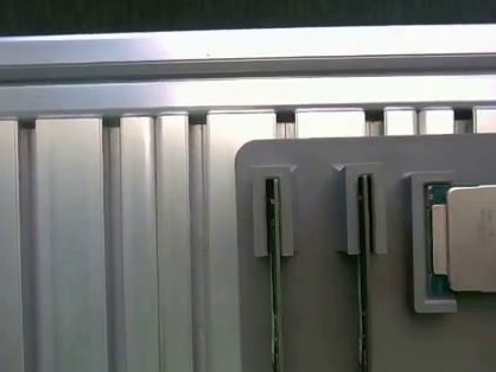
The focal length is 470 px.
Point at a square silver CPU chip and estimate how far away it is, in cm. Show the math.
Location: (494, 219)
Opposite edges: (493, 185), (495, 291)
Size in pixels = √((495 − 493)² + (291 − 185)²) = 106 px
Actual size ≈ 4.3 cm
Distance from the camera = focal length × actual size / size in pixels = 470 × 4.3 / 106 = 19.1 cm
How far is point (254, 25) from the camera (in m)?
1.041
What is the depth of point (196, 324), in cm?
21.3
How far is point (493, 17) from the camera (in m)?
1.044
